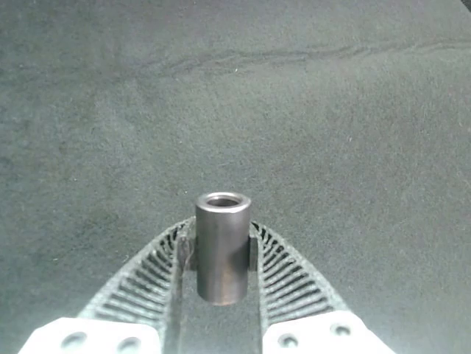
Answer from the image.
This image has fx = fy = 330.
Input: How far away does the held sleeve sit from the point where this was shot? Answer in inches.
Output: 4.6
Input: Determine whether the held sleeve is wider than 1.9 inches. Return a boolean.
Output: False
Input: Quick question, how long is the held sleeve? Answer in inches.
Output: 1.6
